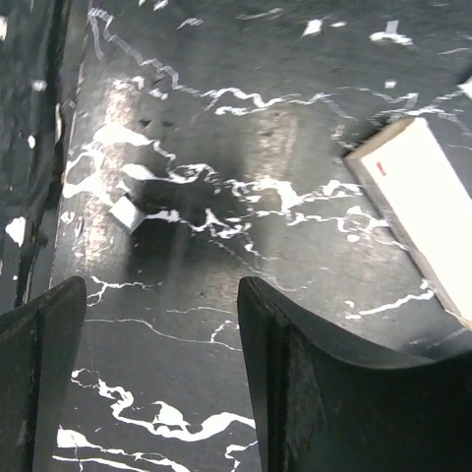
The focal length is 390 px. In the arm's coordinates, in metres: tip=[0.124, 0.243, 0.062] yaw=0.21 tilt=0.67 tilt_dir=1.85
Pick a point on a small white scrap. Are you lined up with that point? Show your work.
Small white scrap: pixel (1, 20)
Where the gripper would land if lowered vertically: (169, 252)
Gap right in the picture ≈ -0.076 m
Gap up in the picture ≈ 0.107 m
Picture right, in the arm's axes = (cos(yaw), sin(yaw)) = (cos(0.21), sin(0.21)) = (0.978, 0.208)
Picture up, in the arm's axes = (-sin(yaw), cos(yaw)) = (-0.208, 0.978)
Move = gap right × picture right + gap up × picture up = -0.076 × (0.978, 0.208) + 0.107 × (-0.208, 0.978) = (-0.097, 0.089) m
Goal = tip + move = (0.124, 0.243) + (-0.097, 0.089) = (0.027, 0.332) m
Distance to move = √((-0.097)² + 0.089²) = 0.132 m
Lined up (within 0.02 m)? 0.132 ≥ 0.02, so no
